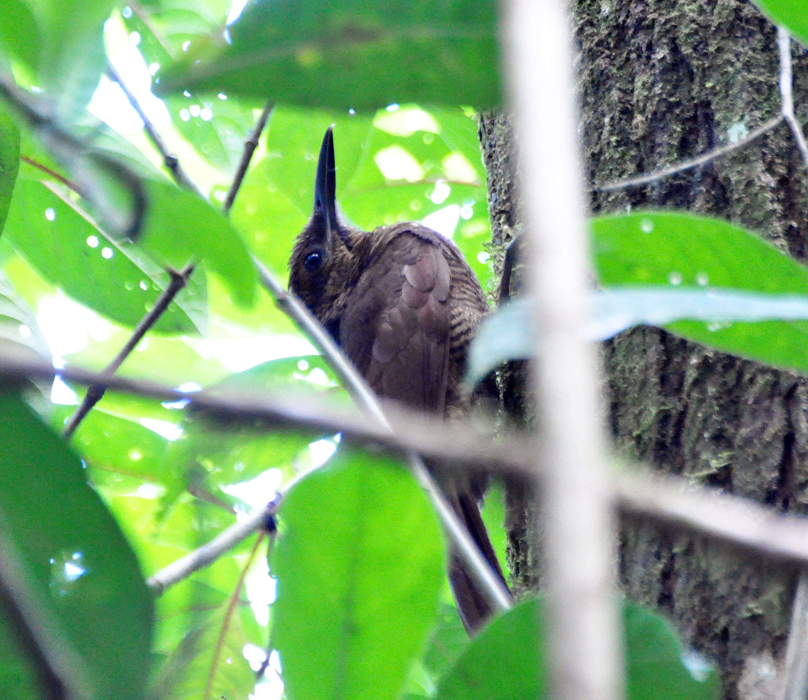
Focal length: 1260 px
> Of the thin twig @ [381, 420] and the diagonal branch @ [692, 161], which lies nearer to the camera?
the thin twig
